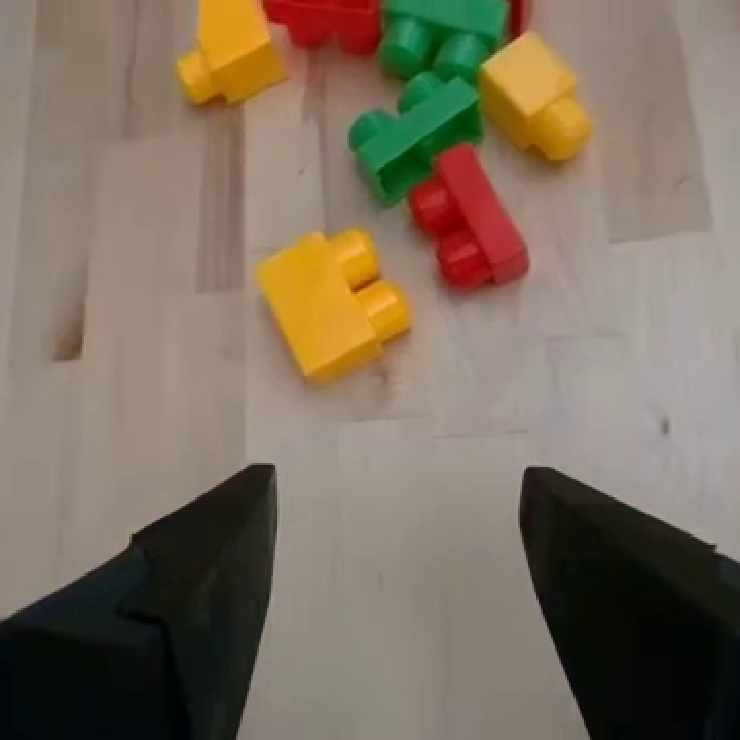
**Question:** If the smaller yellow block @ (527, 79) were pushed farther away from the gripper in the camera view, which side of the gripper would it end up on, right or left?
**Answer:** Right

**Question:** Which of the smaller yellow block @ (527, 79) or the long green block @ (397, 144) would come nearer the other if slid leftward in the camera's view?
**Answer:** The smaller yellow block

